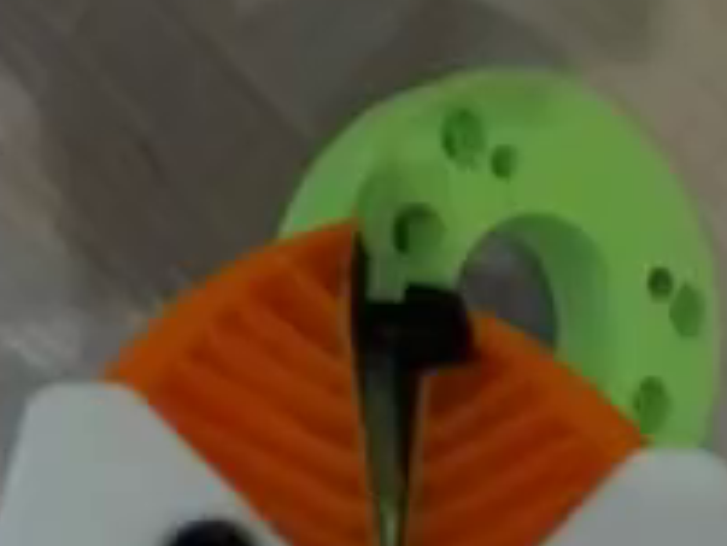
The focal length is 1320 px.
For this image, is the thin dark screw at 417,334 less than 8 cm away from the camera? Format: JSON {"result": false}
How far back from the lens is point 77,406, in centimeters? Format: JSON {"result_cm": 16.5}
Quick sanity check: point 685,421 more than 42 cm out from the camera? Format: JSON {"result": false}
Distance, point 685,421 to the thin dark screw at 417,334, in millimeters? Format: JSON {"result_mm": 65}
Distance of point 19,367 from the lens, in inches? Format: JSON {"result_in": 10.0}
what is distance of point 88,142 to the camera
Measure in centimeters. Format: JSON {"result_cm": 24.9}
